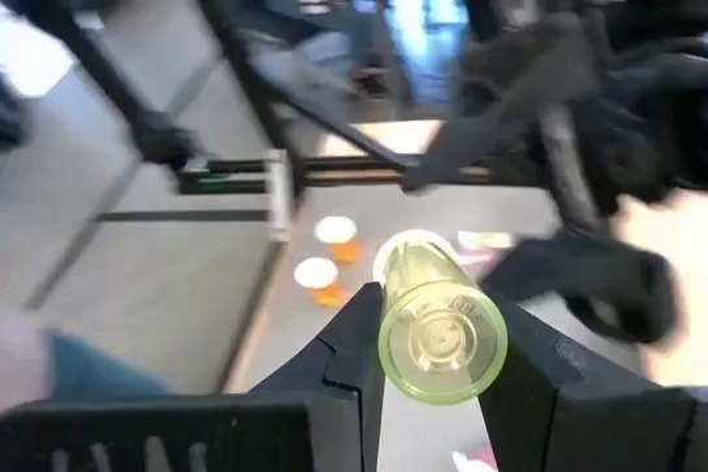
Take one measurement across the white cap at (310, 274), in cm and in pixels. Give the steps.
True size ≈ 6.1 cm
Edge pixels: (294, 274), (337, 274)
Size in pixels = 337 − 294 = 43 px
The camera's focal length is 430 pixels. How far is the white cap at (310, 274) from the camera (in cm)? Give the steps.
Distance = focal length × true size / size in pixels = 430 × 6.1 / 43 = 61.0 cm
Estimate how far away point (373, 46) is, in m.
2.076
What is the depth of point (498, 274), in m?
0.180
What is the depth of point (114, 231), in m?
2.175
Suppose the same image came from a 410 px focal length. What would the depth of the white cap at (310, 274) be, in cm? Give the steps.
Distance = focal length × true size / size in pixels = 410 × 6.1 / 43 = 58.2 cm
